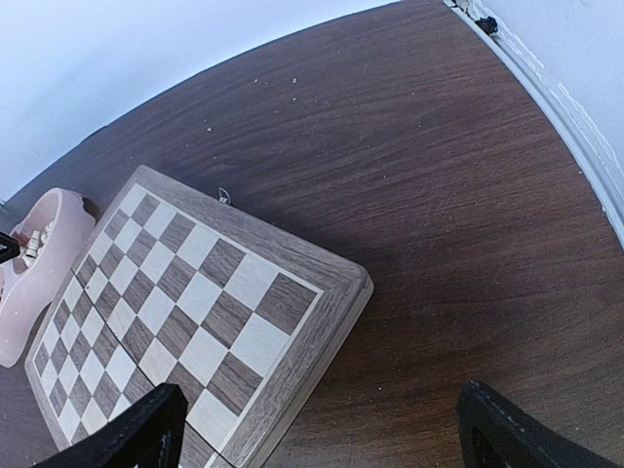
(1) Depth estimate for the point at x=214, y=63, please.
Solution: 465 millimeters
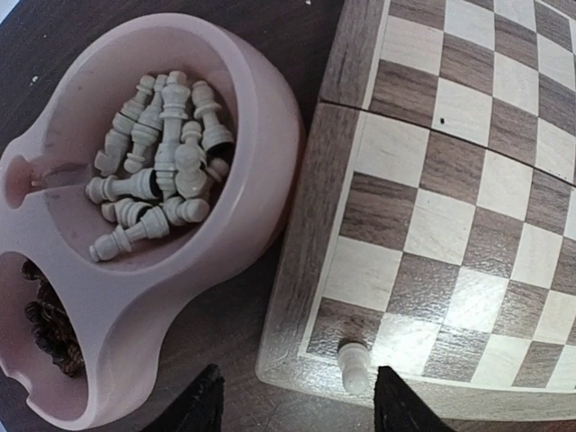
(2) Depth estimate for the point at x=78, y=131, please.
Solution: 145 millimeters
